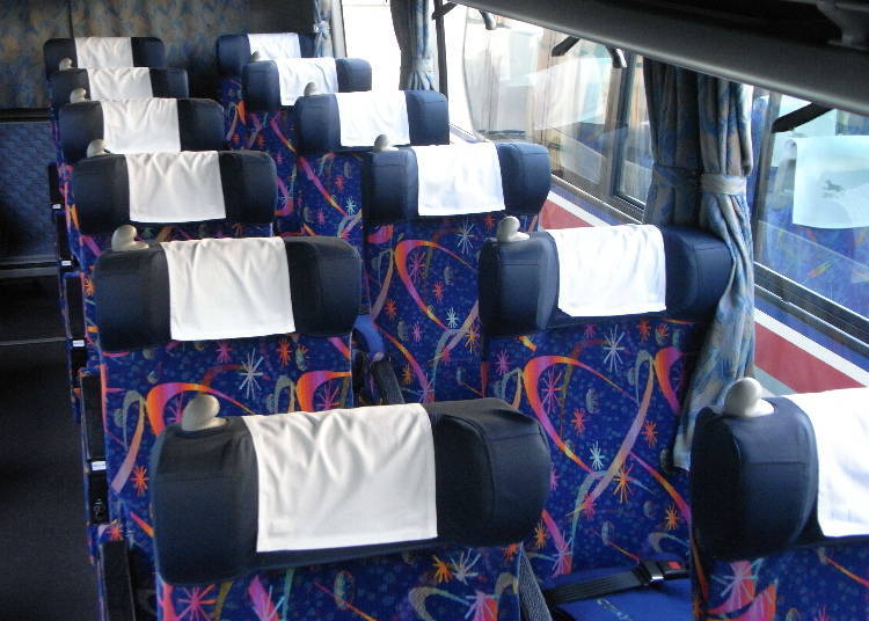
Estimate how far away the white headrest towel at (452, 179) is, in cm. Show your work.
Opposite edges: (418, 179), (502, 179)
True size ≈ 26.6 cm
Size in pixels = 502 - 418 = 84 px
Focal length ≈ 960 px
Depth = focal length * true size / size in pixels = 960 * 26.6 / 84 = 304.0 cm
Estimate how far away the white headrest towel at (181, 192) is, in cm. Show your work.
Opposite edges: (128, 187), (222, 187)
True size ≈ 28.2 cm
Size in pixels = 222 - 128 = 94 px
Depth = focal length * true size / size in pixels = 960 * 28.2 / 94 = 288.0 cm
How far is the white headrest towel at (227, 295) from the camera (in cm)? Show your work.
Opposite edges: (168, 291), (291, 291)
True size ≈ 26.6 cm
Size in pixels = 291 - 168 = 123 px
Depth = focal length * true size / size in pixels = 960 * 26.6 / 123 = 207.6 cm
